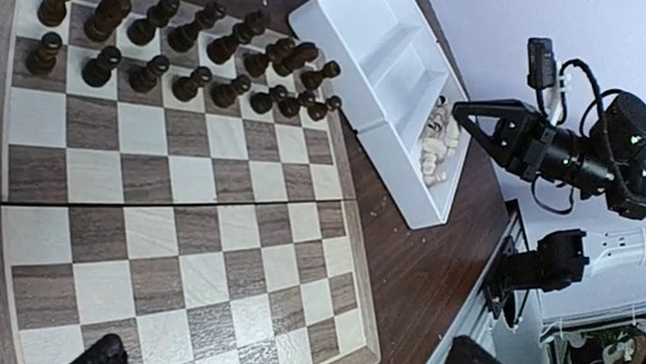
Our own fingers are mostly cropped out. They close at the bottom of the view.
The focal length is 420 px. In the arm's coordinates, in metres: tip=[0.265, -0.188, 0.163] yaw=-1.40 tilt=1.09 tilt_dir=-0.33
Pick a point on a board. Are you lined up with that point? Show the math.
Board: at (192, 231)
Spot straight below the gripper: (90, 337)
Gap right in the image ≈ 0.045 m
Gap up in the image ≈ 0.066 m
Image right, in the arm's axes = (cos(yaw), sin(yaw)) = (cos(-1.40), sin(-1.40)) = (0.170, -0.985)
Image up, in the arm's axes = (-sin(yaw), cos(yaw)) = (0.985, 0.170)
Move = gap right · image right + gap up · image up = 0.045 · (0.170, -0.985) + 0.066 · (0.985, 0.170) = (0.073, -0.033) m
Target = tip + move = (0.265, -0.188) + (0.073, -0.033) = (0.338, -0.221) m
Distance to move = √(0.073² + (-0.033)²) = 0.080 m
Lined up (within 0.02 m)? 0.080 ≥ 0.02, so no
